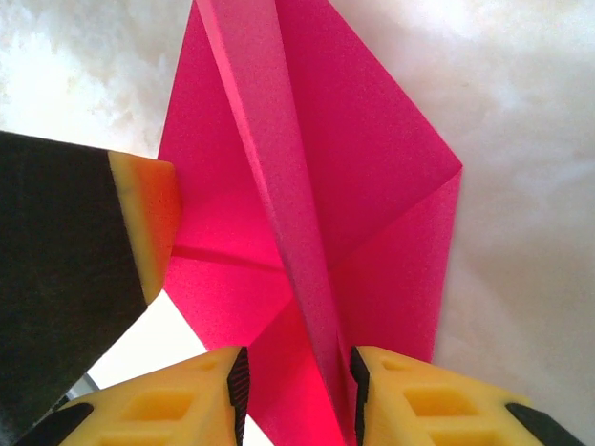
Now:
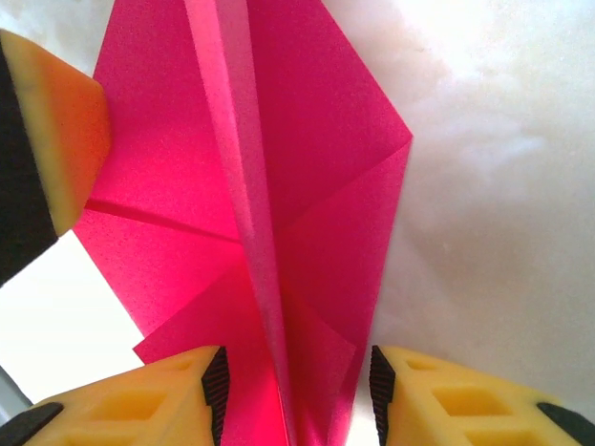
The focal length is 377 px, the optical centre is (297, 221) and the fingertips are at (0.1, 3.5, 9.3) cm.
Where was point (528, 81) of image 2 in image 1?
[578, 107]
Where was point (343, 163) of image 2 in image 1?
[397, 196]
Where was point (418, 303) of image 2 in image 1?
[483, 326]
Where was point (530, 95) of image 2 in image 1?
[581, 119]
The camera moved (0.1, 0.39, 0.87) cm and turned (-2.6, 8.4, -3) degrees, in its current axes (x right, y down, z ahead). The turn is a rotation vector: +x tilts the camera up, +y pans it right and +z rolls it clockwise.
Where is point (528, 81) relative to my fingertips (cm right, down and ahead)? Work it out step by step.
Match in image 1: (578, 107)
Lens distortion: small
Without the rotation = (578, 107) rotated by (2.6, -8.4, 3) degrees = (508, 112)
Parallax in y = 112 - 81 = 31 px
Pixels from centre = 112 - 221 = -109 px
Depth = (focal length * move down - pixels from centre * move ahead) / parallax = (377 * 0.39 - (-109) * 0.87) / 31 = (147.03 - (-94.83)) / 31 = 241.86 / 31 = 7.8 cm
Right of the camera = (x - centre x) * depth / focal length = (528 - 297) * 7.8 / 377 = 4.8 cm
Down from the camera = (y - centre y) * depth / focal length = (81 - 221) * 7.8 / 377 = -2.9 cm
Offset = (right, down, depth) - fingertips = (4.8, -2.9, 7.8) - (0.1, 3.5, 9.3) = (4.7, -6.4, -1.5) cm
Between the fingers? no
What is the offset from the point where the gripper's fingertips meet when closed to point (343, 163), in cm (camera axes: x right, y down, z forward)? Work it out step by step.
Match in image 1: (397, 196)
Lens distortion: small
Without the rotation = (397, 196) rotated by (2.6, -8.4, 3) degrees = (342, 183)
Parallax in y = 183 - 163 = 20 px
Pixels from centre = 183 - 221 = -38 px
Depth = (focal length * move down - pixels from centre * move ahead) / parallax = (377 * 0.39 - (-38) * 0.87) / 20 = (147.03 - (-33.06)) / 20 = 180.09 / 20 = 9.0 cm
Right of the camera = (x - centre x) * depth / focal length = (343 - 297) * 9.0 / 377 = 1.1 cm
Down from the camera = (y - centre y) * depth / focal length = (163 - 221) * 9.0 / 377 = -1.4 cm
Offset = (right, down, depth) - fingertips = (1.1, -1.4, 9.0) - (0.1, 3.5, 9.3) = (1.0, -4.9, -0.3) cm
Between the fingers? no
